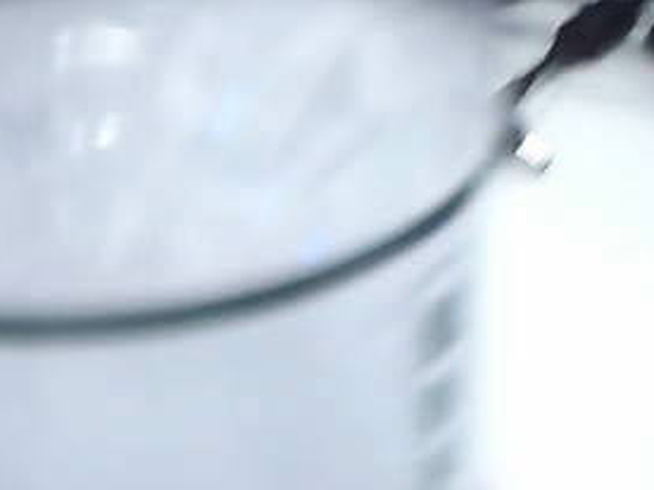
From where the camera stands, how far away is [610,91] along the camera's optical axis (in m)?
0.358

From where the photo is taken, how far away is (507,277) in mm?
278

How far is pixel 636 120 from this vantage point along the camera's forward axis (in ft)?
1.124

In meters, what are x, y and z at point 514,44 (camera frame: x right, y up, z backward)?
(0.069, 0.073, -0.390)

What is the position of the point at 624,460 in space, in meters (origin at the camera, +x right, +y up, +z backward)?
(0.061, -0.044, -0.226)

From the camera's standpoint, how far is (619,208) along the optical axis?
0.302 meters

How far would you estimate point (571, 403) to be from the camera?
0.787 ft

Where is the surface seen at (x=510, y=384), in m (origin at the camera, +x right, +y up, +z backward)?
(0.041, -0.031, -0.245)

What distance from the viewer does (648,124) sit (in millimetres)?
340

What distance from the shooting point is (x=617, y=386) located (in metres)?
0.244

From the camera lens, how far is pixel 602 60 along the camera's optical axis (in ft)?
1.239

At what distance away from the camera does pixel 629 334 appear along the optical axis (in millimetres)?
259
